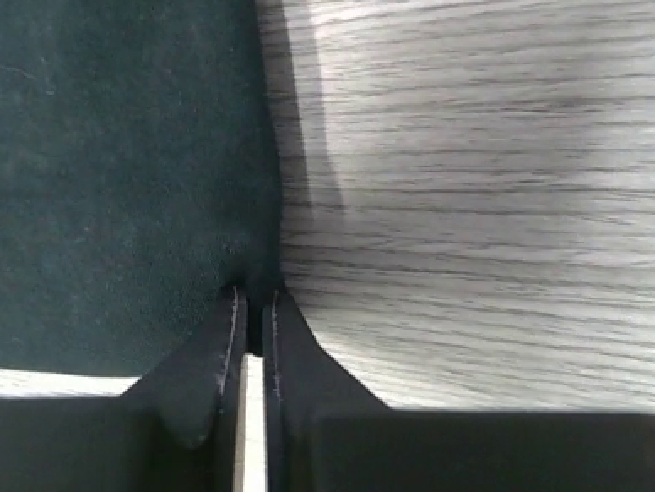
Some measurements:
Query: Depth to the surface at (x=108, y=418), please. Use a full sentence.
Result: The distance between the camera and the surface at (x=108, y=418) comes out to 1.5 inches.
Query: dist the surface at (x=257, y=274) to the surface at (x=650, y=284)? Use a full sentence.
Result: The surface at (x=650, y=284) lies at a distance from the surface at (x=257, y=274) of about 2.9 inches.
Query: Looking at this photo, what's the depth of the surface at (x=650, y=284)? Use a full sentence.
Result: The z-distance from the camera to the surface at (x=650, y=284) is 4.6 inches.
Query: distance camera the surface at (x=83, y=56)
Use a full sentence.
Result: The depth of the surface at (x=83, y=56) is 5.1 inches.
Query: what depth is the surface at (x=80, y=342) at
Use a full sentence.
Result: The distance between the camera and the surface at (x=80, y=342) comes out to 6.4 inches.
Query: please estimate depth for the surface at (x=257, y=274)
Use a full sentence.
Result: From the viewpoint of this photo, the surface at (x=257, y=274) is 5.5 inches away.
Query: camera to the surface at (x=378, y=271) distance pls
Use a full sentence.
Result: The image puts the surface at (x=378, y=271) at a depth of 5.5 inches.
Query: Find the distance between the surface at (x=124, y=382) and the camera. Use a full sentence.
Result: The depth at the surface at (x=124, y=382) is 6.9 inches.
